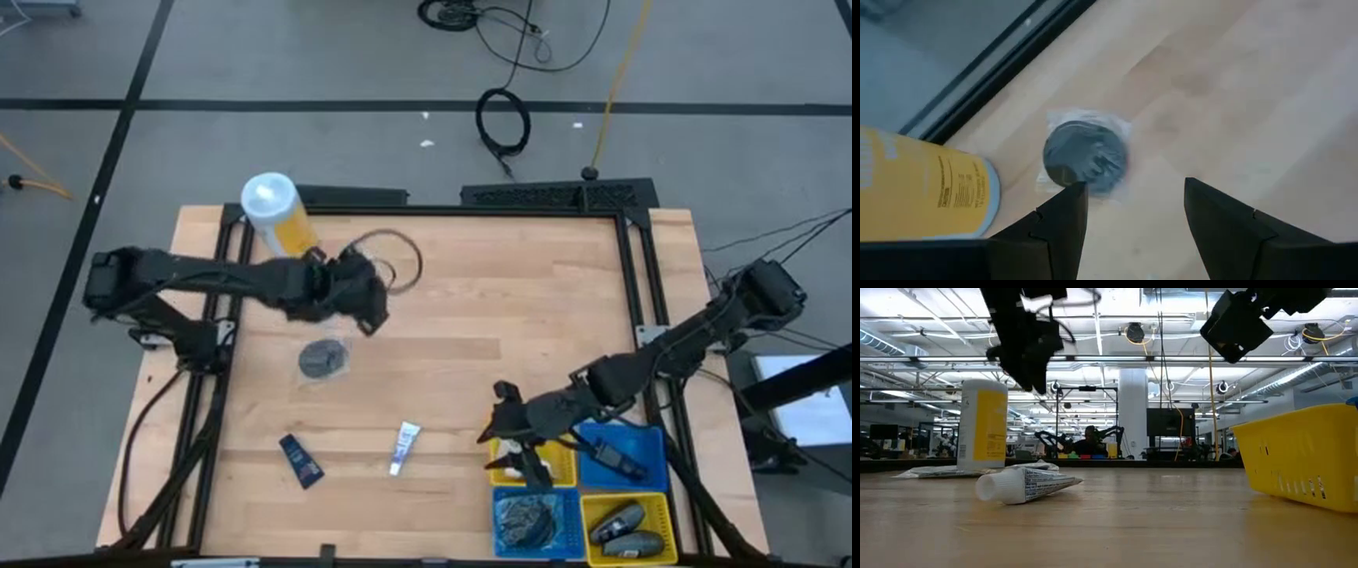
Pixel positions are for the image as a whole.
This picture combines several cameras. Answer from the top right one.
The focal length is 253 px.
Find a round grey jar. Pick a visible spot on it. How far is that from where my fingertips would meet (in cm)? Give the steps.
Where the fingertips would meet: pixel (1134, 186), depth ≈ 11.0 cm
Round grey jar: pixel (1086, 154), depth ≈ 27.0 cm
Forward = object depth − fingertip depth = 27.0 − 11.0 = 16.0 cm
Right of the fingertips ≈ -3.7 cm
Down from the fingertips ≈ -0.6 cm
Straight-line distance = √(forward² + right² + down²) = √(16.0² + (-3.7)² + (-0.6)²) = 16.4 cm
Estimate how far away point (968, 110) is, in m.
0.322
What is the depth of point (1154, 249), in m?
0.237
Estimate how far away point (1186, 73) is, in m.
0.274
